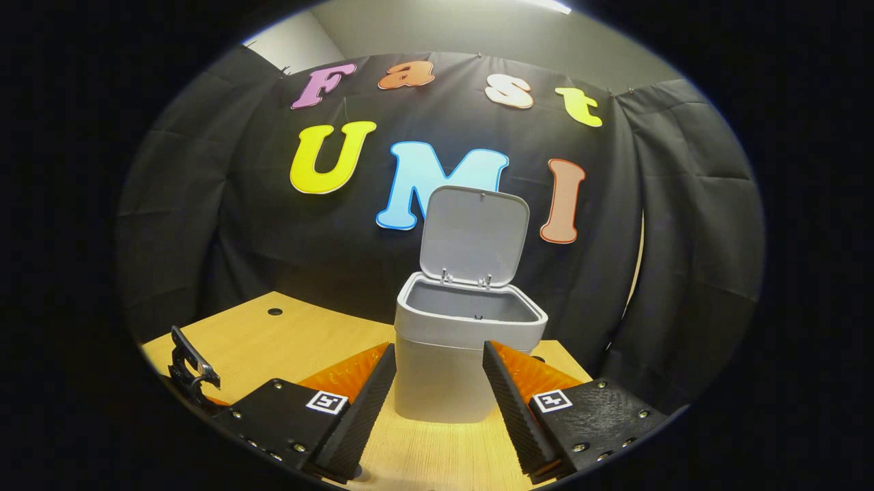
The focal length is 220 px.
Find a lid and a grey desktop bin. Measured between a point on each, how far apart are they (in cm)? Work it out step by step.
Lid: at (474, 229), depth ≈ 38.0 cm
Grey desktop bin: at (462, 307), depth ≈ 41.0 cm
Difference in the image plane ≈ 17.0 cm
Depth difference = 41.0 - 38.0 = 3.0 cm
Total distance = √(difference in the image plane² + depth difference²) = √(17.0² + 3.0²) = 17.3 cm
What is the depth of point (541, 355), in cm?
57.4
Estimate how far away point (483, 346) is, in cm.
23.6
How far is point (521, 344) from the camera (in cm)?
23.6
